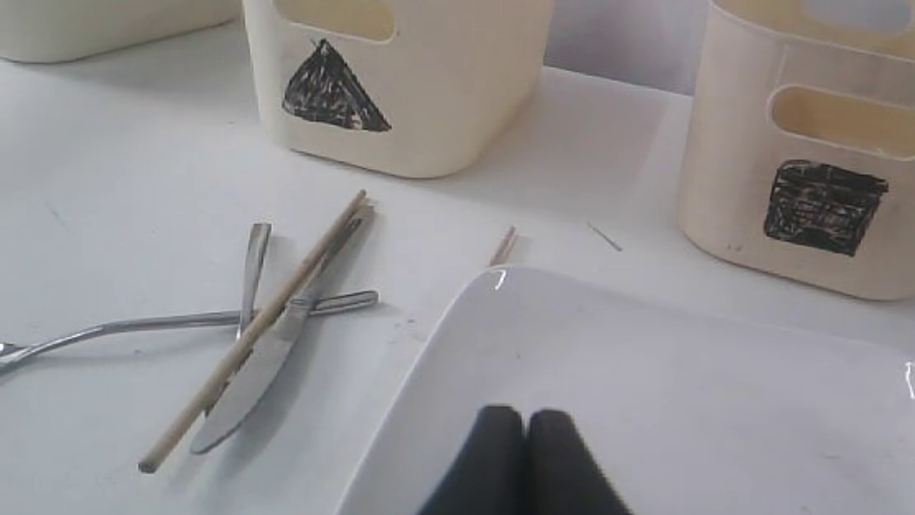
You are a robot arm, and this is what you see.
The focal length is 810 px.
Q1. how far is the hand from the white square plate @ 741,463 at the finger tips
A rough figure will do.
A1. 26cm

